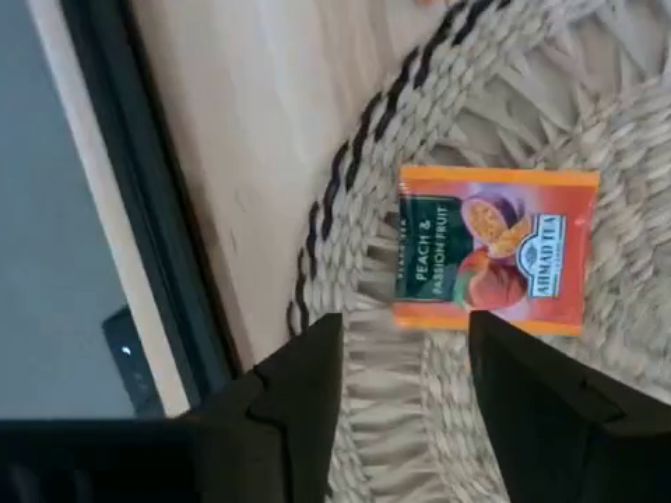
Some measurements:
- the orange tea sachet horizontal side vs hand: Right
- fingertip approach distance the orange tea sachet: 7.5 cm
